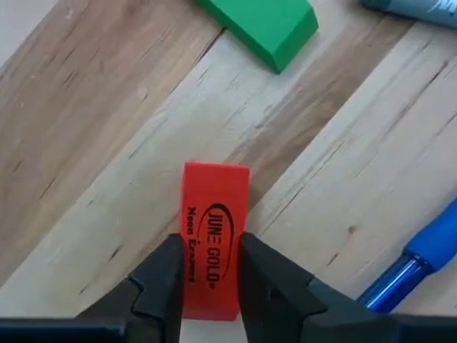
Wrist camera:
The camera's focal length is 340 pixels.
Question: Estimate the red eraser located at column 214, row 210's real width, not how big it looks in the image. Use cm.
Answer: 1.6 cm

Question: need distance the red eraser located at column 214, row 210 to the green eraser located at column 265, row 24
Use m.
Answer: 0.054 m

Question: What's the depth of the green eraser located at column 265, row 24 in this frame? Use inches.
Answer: 3.7 in

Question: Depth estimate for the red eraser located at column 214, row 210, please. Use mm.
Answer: 96 mm

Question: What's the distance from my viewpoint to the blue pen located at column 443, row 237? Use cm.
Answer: 9.9 cm

